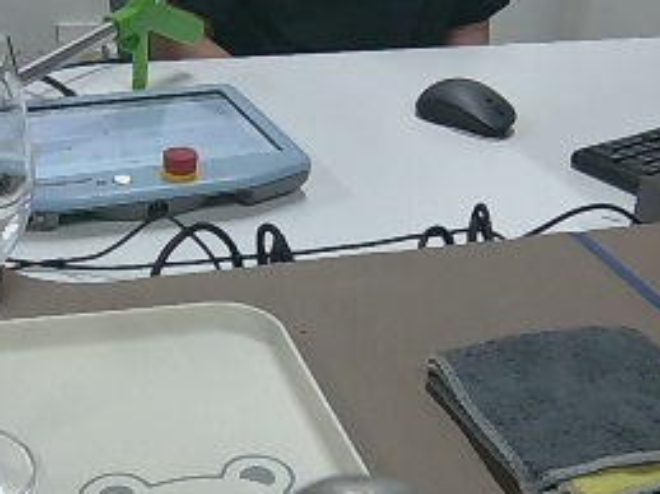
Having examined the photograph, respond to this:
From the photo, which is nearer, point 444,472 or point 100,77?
point 444,472

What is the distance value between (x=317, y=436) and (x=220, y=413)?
0.048m

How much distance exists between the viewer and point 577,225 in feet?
3.438

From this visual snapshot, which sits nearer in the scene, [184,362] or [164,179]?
[184,362]

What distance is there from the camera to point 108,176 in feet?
3.289

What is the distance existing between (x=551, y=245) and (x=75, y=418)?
0.344 m

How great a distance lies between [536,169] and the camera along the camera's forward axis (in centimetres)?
116.5

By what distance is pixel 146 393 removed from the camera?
56.4 centimetres

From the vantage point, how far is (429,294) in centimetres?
68.2

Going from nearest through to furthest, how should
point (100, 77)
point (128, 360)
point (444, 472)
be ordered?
1. point (444, 472)
2. point (128, 360)
3. point (100, 77)

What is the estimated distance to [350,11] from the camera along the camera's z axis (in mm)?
1540

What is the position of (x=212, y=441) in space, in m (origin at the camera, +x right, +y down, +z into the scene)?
(-0.053, 0.088, 0.535)

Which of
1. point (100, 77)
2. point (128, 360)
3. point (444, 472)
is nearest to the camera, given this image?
point (444, 472)

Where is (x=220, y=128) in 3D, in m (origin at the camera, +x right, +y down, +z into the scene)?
(-0.104, -0.113, 1.127)

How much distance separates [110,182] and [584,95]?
622 millimetres

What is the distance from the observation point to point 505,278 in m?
0.706

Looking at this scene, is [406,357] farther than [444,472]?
Yes

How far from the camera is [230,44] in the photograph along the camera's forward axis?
150.6 cm

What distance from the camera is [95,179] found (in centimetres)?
100.1

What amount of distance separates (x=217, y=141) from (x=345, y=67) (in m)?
0.354

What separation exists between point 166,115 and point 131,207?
0.194m

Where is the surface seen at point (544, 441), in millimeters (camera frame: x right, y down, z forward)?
(95, 87, 534)

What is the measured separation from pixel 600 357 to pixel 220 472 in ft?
0.684
